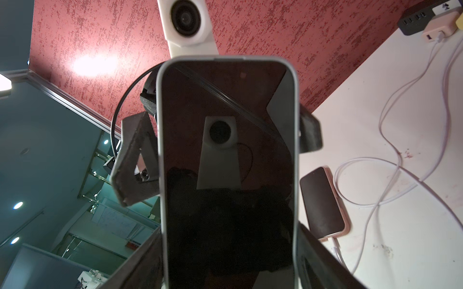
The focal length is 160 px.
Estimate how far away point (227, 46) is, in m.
0.545
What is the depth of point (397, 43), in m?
0.413
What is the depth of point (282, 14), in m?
0.496
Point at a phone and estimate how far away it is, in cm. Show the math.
Pixel: (325, 211)
Opposite edges: (313, 170), (332, 237)
Span in the image = sqrt((332 - 313)**2 + (237 - 170)**2) = 70 px
Real span ~ 14.3 cm
Depth = focal length * real span / span in the image = 160 * 14.3 / 70 = 32.7 cm
